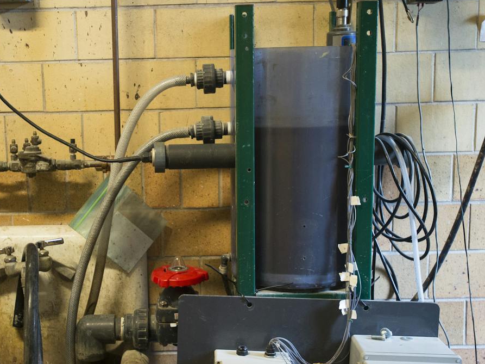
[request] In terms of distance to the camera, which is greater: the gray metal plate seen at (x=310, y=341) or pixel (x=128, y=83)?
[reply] pixel (x=128, y=83)
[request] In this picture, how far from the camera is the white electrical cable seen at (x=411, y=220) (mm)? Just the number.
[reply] 1873
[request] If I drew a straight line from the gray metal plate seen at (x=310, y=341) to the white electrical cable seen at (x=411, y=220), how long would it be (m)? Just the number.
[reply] 0.383
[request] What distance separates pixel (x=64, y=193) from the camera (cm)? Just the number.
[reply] 214.5
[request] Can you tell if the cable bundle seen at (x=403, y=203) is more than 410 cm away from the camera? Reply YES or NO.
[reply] NO
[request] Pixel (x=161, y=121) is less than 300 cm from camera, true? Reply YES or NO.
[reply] YES
